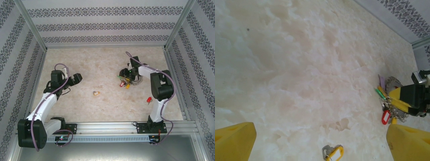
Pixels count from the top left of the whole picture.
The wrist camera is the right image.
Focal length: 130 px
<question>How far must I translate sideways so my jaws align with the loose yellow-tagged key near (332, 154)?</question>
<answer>right by 23 millimetres</answer>
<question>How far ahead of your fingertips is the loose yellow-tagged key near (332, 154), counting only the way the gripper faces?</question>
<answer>98 millimetres</answer>
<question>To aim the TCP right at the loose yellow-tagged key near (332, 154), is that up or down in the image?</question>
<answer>down</answer>
